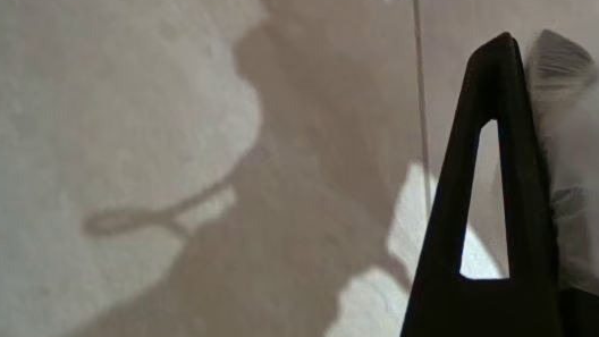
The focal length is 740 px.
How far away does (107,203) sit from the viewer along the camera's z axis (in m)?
0.520

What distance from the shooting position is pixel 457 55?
0.464 metres

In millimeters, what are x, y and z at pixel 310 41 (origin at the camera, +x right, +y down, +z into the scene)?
(5, -84, 486)

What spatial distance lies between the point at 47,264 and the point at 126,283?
5.4cm

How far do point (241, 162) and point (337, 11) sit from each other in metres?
0.117

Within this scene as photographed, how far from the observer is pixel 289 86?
0.491 m

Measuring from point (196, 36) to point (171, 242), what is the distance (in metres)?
0.135

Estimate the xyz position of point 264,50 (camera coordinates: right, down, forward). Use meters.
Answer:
(-0.024, -0.078, 0.493)

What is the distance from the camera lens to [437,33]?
0.467 meters

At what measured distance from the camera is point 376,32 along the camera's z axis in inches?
18.77

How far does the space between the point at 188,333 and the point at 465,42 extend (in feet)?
0.854

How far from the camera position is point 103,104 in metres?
0.517

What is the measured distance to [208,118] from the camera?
50.3cm

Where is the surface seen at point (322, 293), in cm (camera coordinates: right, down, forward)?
(1.5, 8.0, 49.3)

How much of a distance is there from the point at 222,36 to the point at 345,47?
0.265 feet

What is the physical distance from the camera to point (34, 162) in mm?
529

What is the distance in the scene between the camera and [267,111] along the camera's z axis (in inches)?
19.48
